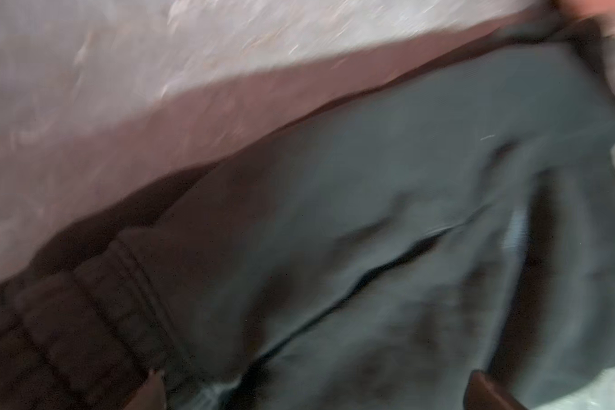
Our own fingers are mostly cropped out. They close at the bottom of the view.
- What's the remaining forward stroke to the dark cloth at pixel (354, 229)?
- Roughly 84 millimeters ahead of the tips.
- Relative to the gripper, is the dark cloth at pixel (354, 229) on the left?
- no
